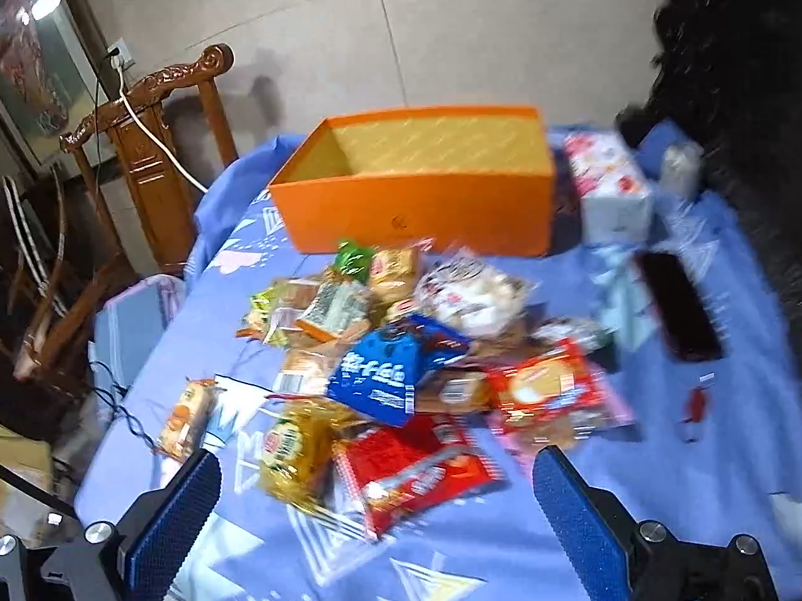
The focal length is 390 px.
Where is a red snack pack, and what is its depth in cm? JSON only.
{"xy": [406, 470], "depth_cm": 29.0}
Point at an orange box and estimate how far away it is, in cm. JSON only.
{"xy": [451, 174], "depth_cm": 37.2}
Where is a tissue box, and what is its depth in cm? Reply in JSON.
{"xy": [616, 197], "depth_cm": 36.3}
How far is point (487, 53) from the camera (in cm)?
51.1
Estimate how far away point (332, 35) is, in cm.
54.9
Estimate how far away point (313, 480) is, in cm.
30.2
